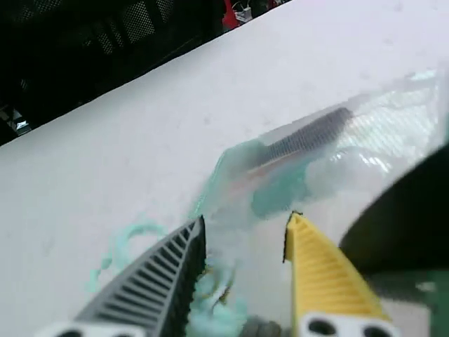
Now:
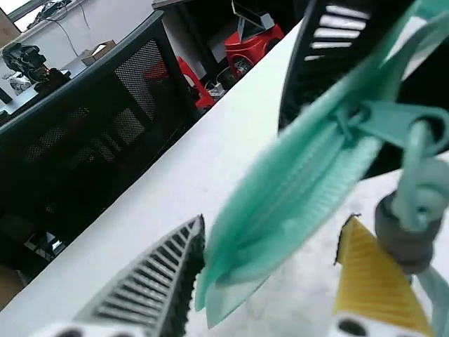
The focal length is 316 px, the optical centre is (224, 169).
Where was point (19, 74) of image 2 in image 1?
out of view
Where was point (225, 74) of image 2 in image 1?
[259, 1]
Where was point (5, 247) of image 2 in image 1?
out of view
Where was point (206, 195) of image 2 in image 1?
[206, 129]
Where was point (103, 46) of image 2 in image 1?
out of view
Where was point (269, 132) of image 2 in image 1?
[303, 78]
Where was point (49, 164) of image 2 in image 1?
[29, 29]
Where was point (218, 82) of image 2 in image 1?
[248, 6]
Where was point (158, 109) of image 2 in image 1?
[178, 6]
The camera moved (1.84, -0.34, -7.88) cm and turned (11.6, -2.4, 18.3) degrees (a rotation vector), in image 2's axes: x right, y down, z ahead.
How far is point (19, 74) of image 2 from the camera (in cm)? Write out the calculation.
In image 1: out of view, so can't triangulate
Depth by eye ≈ 124.2 cm
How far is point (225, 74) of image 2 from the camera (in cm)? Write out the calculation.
In image 1: (259, 1)
Lens distortion: small
Corrected for the turn = (259, 1) rotated by (-11.6, 2.4, -18.3) degrees = (228, 71)
Disparity in x = 228 - 225 = 3 px, too small to triangulate
Depth by eye ≈ 227.1 cm
